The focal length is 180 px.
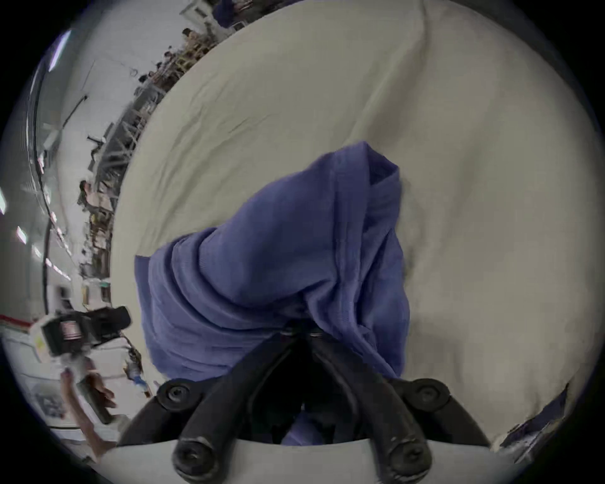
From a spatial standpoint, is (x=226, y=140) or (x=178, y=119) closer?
(x=226, y=140)

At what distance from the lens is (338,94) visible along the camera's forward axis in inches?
4.65

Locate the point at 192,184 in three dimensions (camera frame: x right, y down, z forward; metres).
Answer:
(-0.141, -0.073, 0.194)

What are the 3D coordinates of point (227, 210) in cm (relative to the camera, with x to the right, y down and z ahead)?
(-6.9, -2.9, 15.3)

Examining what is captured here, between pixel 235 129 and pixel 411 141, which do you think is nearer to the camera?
pixel 411 141

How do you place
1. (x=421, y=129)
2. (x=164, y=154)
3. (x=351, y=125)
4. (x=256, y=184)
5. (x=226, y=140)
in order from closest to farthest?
(x=421, y=129) → (x=351, y=125) → (x=256, y=184) → (x=226, y=140) → (x=164, y=154)

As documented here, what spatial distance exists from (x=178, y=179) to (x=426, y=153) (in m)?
0.300

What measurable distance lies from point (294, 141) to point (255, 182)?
0.152 ft

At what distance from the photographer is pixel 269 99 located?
0.507ft

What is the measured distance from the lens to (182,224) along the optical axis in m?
0.192

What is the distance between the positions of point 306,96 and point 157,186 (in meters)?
0.324

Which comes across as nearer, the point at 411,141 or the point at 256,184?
the point at 411,141

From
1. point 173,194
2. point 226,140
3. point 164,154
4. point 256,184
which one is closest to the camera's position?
point 256,184

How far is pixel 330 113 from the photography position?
119 millimetres

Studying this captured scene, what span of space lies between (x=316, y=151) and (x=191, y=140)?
0.781 feet

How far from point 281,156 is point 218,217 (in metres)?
0.082

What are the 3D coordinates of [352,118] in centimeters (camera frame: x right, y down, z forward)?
(3.7, -9.3, 11.1)

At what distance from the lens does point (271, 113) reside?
14.8 centimetres

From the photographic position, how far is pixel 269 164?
5.41 inches

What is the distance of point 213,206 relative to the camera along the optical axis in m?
0.163

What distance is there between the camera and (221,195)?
0.160 metres

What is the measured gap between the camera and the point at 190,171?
0.203 meters

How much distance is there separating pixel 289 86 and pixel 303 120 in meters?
0.069
